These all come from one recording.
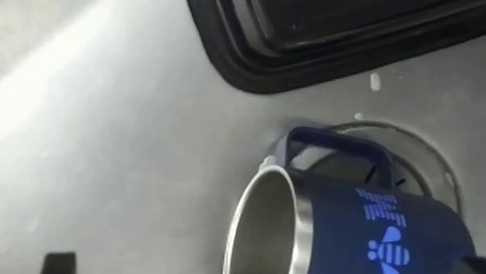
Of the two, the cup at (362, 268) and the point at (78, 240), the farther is the point at (78, 240).
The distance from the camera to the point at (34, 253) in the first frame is 36.4 cm.
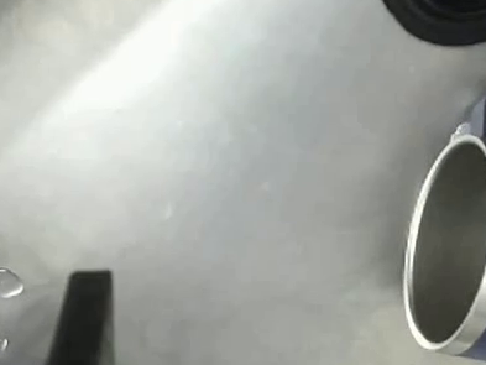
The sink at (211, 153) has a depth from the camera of 40.5 cm.
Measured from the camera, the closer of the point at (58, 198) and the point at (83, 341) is the point at (83, 341).
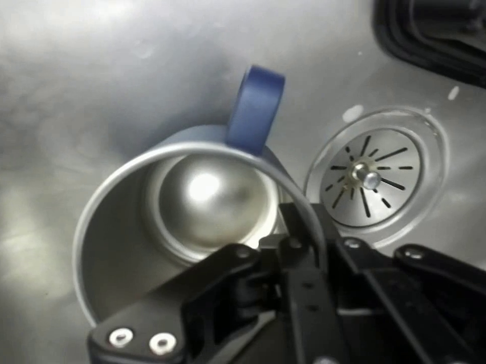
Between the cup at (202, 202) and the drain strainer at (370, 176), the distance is 13.0 cm.
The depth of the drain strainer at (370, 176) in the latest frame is 27.1 cm.
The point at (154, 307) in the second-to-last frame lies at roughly 42.3 cm from the camera.
